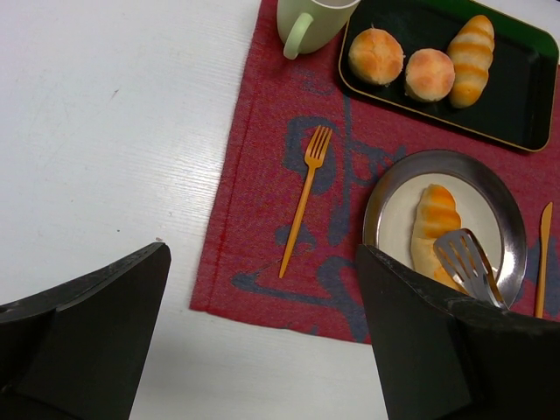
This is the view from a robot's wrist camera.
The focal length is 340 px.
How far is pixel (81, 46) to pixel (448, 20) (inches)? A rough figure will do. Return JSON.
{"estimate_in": 18}
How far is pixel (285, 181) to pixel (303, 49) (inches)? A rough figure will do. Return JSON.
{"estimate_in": 6}
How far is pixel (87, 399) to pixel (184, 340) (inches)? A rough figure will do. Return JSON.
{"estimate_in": 11}
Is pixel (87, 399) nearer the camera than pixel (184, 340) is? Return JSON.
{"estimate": true}
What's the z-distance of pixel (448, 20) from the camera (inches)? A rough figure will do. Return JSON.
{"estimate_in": 18}
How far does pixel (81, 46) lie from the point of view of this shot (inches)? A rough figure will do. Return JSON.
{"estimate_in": 15}
